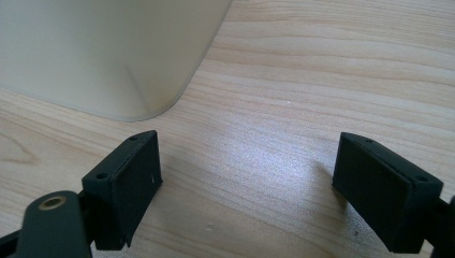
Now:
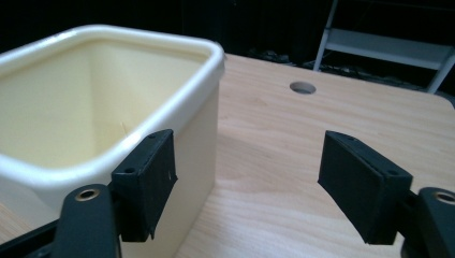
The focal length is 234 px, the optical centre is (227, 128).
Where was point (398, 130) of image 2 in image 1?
out of view
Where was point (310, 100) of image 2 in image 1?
out of view
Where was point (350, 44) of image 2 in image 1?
out of view
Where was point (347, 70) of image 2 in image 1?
out of view
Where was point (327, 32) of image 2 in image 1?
out of view
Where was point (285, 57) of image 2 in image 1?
out of view
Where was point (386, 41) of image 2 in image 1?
out of view
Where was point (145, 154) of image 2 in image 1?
on the gripper
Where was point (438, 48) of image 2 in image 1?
out of view
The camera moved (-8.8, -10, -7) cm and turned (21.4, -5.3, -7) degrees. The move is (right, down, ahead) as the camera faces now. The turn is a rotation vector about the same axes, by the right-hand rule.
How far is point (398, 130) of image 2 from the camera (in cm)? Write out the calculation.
Match in image 1: out of view, so can't triangulate
Depth by eye ~ 35.0 cm
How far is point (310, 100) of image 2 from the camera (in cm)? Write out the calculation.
Match in image 1: out of view, so can't triangulate
Depth by eye ~ 41.2 cm
